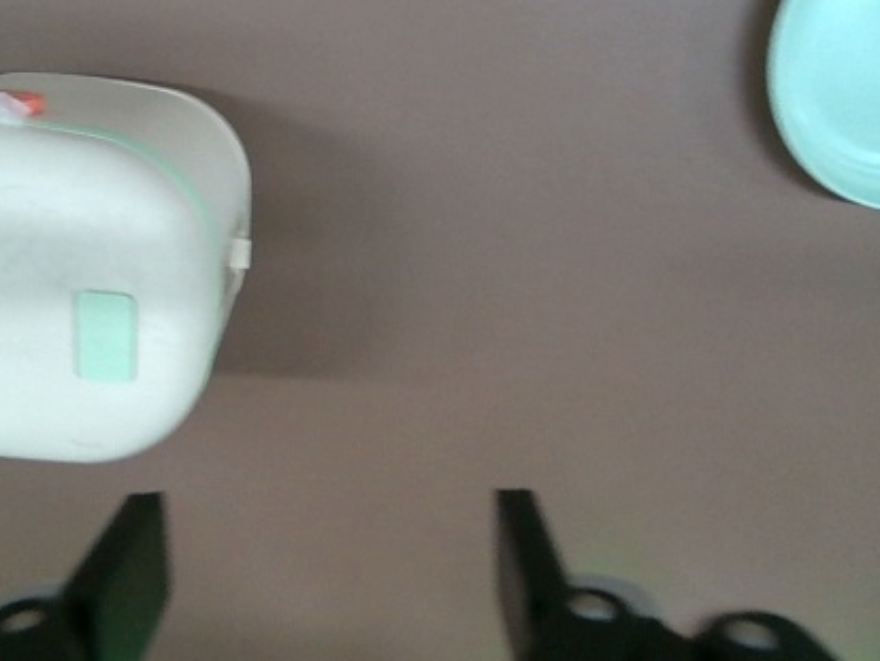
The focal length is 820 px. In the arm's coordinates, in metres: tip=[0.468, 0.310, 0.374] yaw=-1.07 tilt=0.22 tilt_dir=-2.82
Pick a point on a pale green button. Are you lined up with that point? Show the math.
Pale green button: pixel (107, 314)
Where the gripper would land: (397, 98)
Offset right in the picture ≈ -0.122 m
Offset up in the picture ≈ -0.056 m
Picture right, in the arm's axes = (cos(yaw), sin(yaw)) = (cos(-1.07), sin(-1.07)) = (0.480, -0.877)
Picture up, in the arm's axes = (-sin(yaw), cos(yaw)) = (0.877, 0.480)
Move = offset right × picture right + offset up × picture up = -0.122 × (0.480, -0.877) + (-0.056) × (0.877, 0.480) = (-0.108, 0.080) m
Target = tip + move = (0.468, 0.310) + (-0.108, 0.080) = (0.360, 0.390) m
Length of the move = √((-0.108)² + 0.080²) = 0.134 m
Lined up (within 0.02 m)? 0.134 ≥ 0.02, so no
